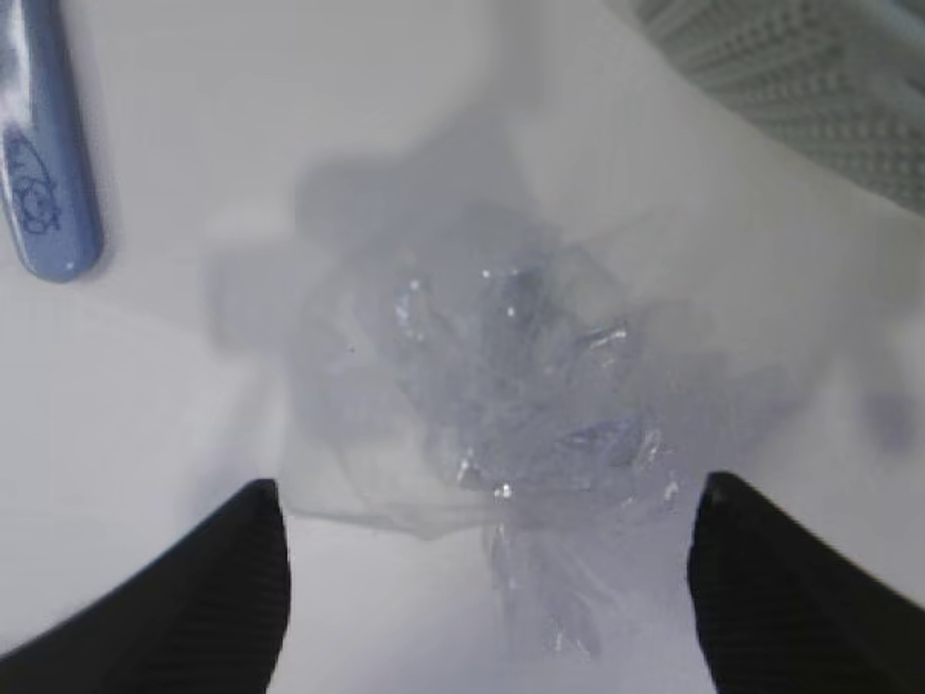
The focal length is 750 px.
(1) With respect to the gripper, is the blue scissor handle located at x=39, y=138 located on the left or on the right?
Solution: Confirmed: left.
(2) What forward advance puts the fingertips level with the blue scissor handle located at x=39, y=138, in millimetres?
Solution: Something like 53 millimetres.
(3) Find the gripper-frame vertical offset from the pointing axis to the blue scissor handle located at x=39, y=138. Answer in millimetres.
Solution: You'd move 48 millimetres up.
